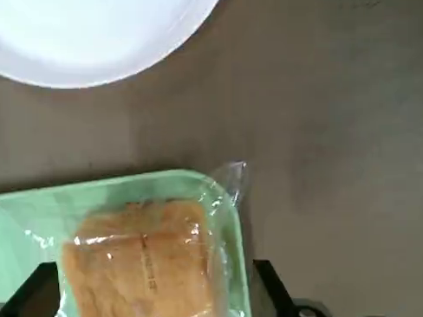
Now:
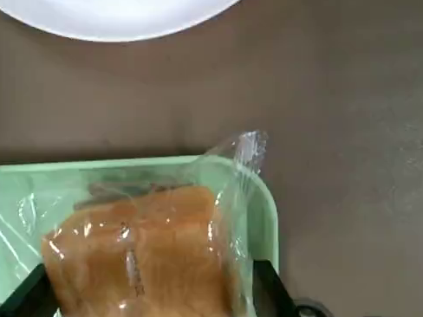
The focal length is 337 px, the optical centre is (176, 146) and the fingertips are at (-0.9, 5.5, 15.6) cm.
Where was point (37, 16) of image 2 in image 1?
[31, 74]
